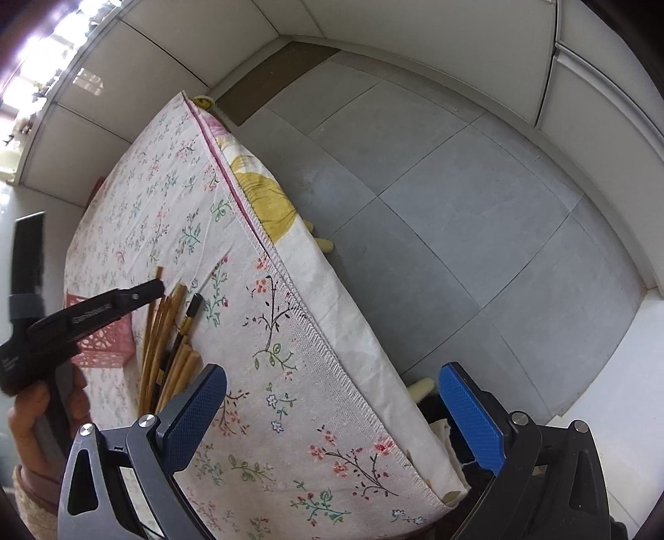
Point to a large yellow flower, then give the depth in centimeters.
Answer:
(270, 195), 18.0 centimeters

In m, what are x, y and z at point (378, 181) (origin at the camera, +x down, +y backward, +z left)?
(-0.226, -0.484, -0.092)

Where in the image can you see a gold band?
(189, 320)

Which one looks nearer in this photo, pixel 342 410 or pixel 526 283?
pixel 342 410

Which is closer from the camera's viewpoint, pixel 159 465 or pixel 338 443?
pixel 159 465

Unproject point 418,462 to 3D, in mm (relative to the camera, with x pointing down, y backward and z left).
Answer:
(90, -108, -45)

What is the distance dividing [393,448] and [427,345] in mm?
327

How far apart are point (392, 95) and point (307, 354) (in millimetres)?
669

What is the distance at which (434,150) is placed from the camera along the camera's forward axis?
44.5cm

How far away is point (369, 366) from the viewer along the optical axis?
13.1 cm

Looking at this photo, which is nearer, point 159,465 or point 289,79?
point 159,465

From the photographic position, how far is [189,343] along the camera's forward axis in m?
0.191

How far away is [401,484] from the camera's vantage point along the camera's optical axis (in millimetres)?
107

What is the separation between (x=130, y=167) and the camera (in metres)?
0.351

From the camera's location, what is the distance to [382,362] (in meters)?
0.132

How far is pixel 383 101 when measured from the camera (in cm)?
50.8

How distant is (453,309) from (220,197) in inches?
15.12

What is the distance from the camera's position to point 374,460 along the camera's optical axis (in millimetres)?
116
